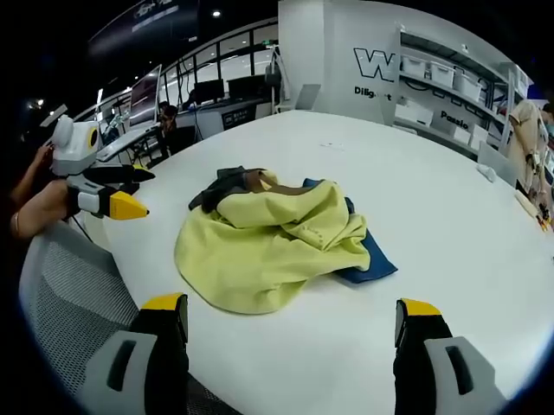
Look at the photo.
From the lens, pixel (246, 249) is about 22.3 cm away.
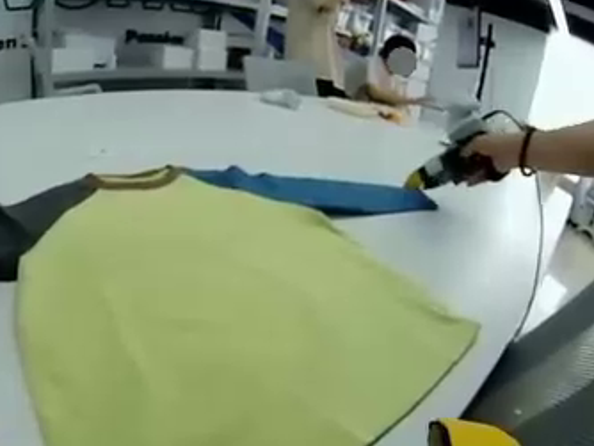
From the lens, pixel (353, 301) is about 33.6 cm away.
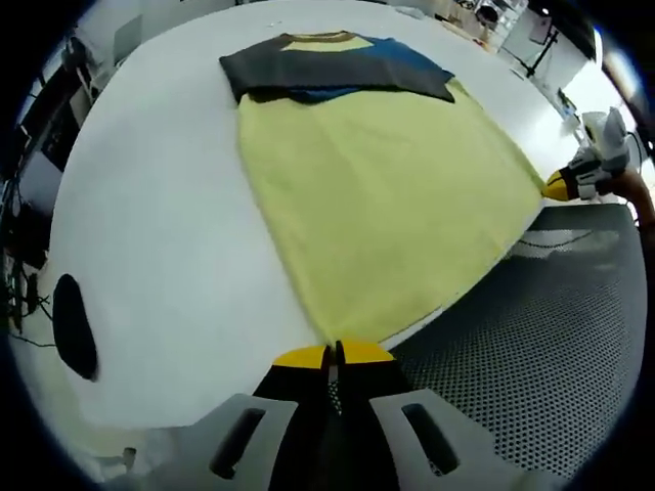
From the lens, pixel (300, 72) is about 18.4 cm away.
